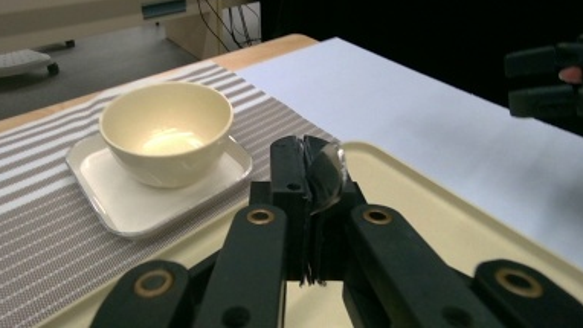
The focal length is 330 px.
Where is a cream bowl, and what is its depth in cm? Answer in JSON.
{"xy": [165, 122], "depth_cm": 35.7}
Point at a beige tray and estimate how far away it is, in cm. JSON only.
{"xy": [466, 235], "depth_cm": 29.9}
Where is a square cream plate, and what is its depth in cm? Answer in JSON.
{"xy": [136, 208], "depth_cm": 30.3}
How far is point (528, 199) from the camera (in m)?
0.344
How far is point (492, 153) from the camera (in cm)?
40.0
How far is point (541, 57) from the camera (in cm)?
33.0
